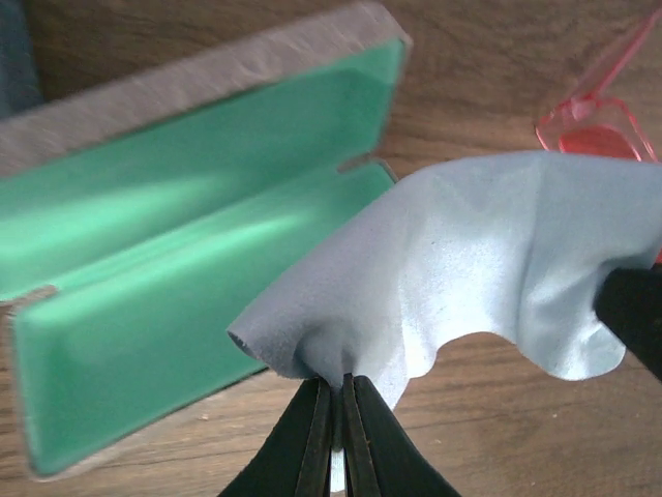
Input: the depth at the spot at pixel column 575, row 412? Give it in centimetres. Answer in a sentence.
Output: The spot at pixel column 575, row 412 sits 26.1 centimetres from the camera.
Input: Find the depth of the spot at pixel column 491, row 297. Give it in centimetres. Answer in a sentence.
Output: Seen from the camera, the spot at pixel column 491, row 297 lies at a depth of 12.4 centimetres.
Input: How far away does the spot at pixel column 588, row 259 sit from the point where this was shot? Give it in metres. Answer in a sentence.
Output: The camera sees the spot at pixel column 588, row 259 at a depth of 0.111 metres.
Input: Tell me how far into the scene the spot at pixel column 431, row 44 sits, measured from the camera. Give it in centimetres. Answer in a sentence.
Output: Looking through the camera, the spot at pixel column 431, row 44 is about 18.8 centimetres away.
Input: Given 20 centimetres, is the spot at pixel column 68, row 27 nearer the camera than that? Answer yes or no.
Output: Yes
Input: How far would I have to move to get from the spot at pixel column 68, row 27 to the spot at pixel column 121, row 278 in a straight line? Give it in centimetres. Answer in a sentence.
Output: The direct distance between the spot at pixel column 68, row 27 and the spot at pixel column 121, row 278 works out to 9.6 centimetres.
